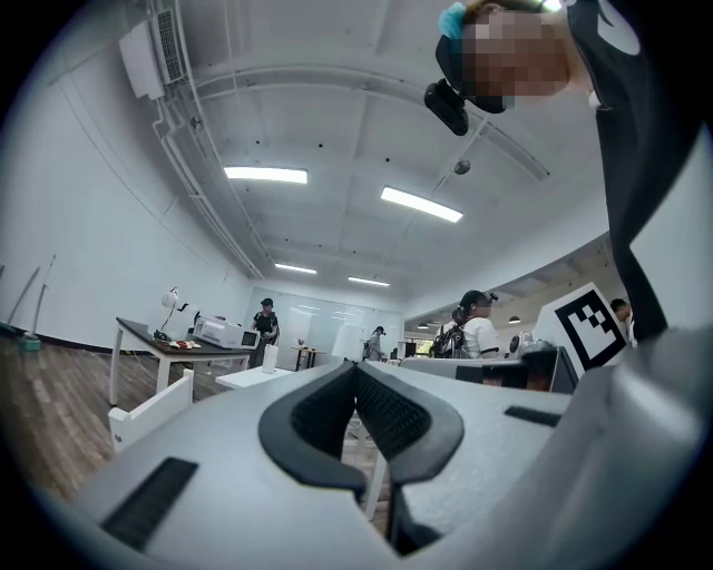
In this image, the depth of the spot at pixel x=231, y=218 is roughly 3.40 m.
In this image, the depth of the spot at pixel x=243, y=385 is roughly 0.60 m.
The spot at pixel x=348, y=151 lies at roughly 2.23 m from the camera.
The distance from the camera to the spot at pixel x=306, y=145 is 2.14 m.
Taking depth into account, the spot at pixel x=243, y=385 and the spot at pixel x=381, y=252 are 4.73 m apart.
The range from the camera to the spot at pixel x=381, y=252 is 4.95 m.
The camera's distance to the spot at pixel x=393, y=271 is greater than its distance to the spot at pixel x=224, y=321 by 4.03 m.
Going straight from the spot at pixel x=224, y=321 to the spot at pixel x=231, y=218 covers 3.18 m.
